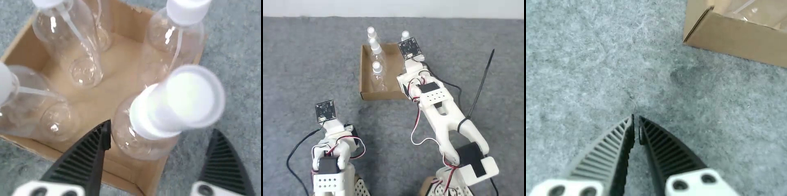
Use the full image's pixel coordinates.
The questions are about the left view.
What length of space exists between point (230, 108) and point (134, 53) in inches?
5.01

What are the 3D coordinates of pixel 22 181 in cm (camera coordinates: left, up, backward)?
(10.6, -7.9, -17.4)

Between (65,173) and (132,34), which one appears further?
(132,34)

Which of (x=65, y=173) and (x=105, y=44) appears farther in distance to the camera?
(x=105, y=44)

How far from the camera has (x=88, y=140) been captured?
110mm

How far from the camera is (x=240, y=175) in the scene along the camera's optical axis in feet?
0.274

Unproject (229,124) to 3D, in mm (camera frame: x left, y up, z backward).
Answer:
(-103, -28, -200)

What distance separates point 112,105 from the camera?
204 mm

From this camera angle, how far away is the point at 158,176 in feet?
0.448

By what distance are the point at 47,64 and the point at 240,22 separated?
254 mm

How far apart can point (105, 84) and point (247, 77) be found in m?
0.168

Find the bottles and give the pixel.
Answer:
(138, 143)

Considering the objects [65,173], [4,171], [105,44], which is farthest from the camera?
[105,44]

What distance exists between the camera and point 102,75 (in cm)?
21.7

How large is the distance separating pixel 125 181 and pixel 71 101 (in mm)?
101

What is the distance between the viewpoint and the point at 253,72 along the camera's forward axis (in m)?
0.221

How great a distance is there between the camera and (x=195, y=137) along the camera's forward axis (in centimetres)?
19.4

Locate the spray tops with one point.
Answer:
(179, 102)

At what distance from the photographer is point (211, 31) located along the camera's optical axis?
0.783ft
